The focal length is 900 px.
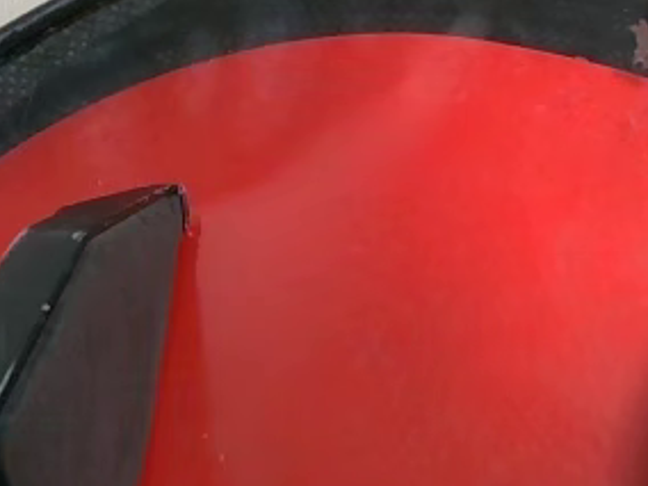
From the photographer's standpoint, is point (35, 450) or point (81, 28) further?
point (81, 28)

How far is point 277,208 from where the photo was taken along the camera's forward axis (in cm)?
11.2

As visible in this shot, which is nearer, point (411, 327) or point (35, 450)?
point (35, 450)

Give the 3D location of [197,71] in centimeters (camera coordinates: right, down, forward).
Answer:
(-1.7, -2.3, 12.0)

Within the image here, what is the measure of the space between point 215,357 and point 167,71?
0.04 metres

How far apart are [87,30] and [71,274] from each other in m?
0.06

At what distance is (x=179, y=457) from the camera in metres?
0.10

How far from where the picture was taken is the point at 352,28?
11.9 cm

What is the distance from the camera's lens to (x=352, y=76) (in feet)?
0.38

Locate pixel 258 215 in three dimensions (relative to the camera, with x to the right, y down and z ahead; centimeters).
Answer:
(-0.8, -0.4, 11.2)

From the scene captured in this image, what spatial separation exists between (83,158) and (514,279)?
0.06 m

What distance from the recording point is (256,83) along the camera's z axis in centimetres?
11.9

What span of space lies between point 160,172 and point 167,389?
0.094 ft

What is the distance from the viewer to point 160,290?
10.5cm

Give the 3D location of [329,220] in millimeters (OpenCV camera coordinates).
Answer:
(1, -3, 110)

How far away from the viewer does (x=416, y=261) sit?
10.7cm

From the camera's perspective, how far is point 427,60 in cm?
11.5

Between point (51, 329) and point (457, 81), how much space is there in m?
0.06

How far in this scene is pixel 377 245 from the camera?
108 millimetres

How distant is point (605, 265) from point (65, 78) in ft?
0.23
